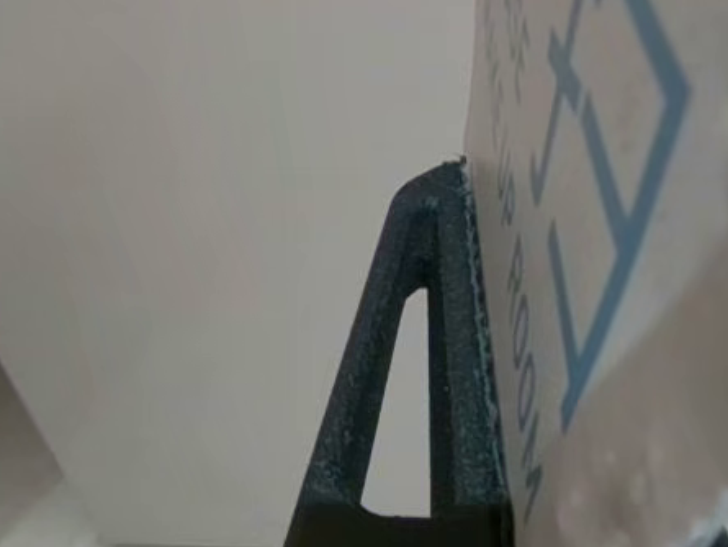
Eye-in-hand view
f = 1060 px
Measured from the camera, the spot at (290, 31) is 503 millimeters away.
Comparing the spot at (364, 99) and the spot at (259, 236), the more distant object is the spot at (259, 236).
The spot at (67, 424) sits 801 millimeters from the camera.
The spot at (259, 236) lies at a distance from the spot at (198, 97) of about 106 millimeters.
